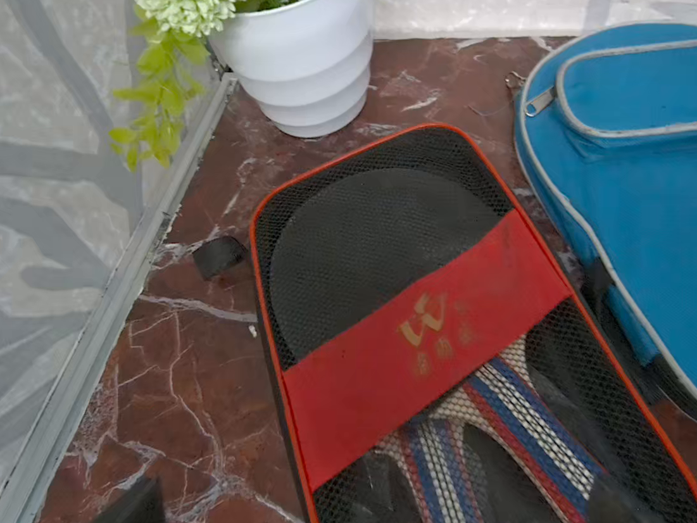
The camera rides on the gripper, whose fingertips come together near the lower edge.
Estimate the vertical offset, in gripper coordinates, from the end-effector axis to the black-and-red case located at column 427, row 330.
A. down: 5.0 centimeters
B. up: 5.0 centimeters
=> A
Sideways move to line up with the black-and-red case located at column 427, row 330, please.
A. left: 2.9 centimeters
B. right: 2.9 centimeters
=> B
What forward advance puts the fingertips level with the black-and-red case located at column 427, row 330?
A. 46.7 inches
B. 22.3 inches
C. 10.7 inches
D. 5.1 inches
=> D
